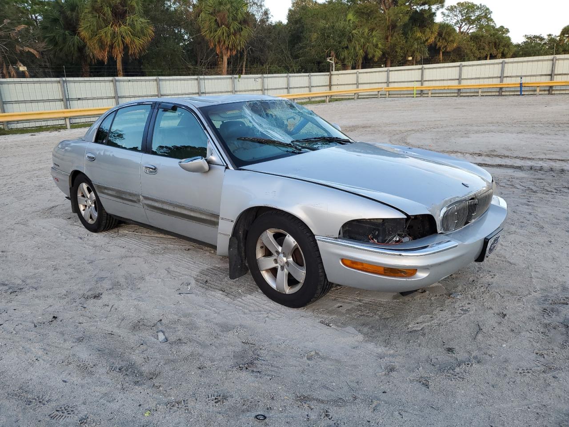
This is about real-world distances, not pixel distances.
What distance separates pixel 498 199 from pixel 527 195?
2660 mm

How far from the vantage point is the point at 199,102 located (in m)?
4.41

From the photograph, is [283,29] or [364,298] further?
[283,29]

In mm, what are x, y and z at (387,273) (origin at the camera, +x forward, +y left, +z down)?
(3105, -671, 388)

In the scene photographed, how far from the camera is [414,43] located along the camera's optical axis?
151 ft

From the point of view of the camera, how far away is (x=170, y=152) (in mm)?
4379

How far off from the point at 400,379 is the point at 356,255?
799mm

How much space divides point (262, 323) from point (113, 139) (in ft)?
9.27

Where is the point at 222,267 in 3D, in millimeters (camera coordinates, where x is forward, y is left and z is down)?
(4496, 587, 504)

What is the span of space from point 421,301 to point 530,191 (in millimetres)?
3991

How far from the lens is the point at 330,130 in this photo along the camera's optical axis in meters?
4.89

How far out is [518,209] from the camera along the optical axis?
19.5 feet

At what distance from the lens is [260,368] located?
293 centimetres

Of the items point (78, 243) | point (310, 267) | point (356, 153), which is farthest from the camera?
point (78, 243)

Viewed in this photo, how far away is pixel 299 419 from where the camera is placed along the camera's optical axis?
2484mm

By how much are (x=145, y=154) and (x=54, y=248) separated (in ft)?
5.07

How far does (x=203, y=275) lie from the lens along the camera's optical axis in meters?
4.33

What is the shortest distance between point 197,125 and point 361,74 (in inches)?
1343

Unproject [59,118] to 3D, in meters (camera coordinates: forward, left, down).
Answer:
(20.47, 9.64, -4.06)

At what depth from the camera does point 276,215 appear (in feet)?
11.4

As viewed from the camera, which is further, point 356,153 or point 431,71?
point 431,71

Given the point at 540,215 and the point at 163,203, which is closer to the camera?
the point at 163,203

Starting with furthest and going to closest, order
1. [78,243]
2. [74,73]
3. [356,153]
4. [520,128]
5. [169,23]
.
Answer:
[169,23]
[74,73]
[520,128]
[78,243]
[356,153]
